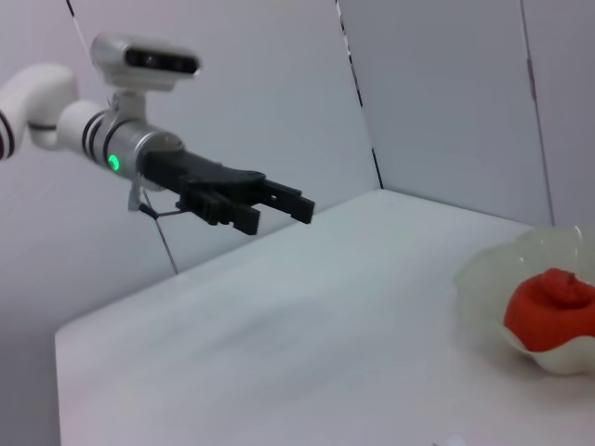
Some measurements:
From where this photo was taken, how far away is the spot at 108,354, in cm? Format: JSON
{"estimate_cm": 73.0}
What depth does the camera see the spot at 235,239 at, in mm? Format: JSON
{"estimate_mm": 967}
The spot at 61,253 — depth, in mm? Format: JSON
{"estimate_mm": 855}
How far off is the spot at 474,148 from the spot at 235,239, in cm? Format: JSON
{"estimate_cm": 42.5}
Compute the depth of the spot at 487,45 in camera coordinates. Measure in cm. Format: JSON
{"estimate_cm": 65.7}
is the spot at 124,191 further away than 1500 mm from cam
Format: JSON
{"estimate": false}
